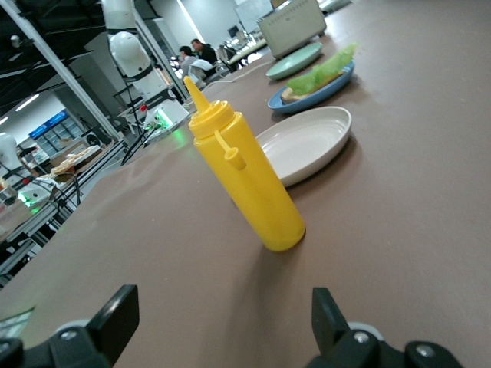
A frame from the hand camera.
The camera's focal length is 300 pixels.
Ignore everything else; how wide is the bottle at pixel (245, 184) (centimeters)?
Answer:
4.7 centimeters
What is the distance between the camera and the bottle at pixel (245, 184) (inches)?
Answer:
10.2 inches
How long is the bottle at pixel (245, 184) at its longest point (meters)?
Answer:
0.179 meters
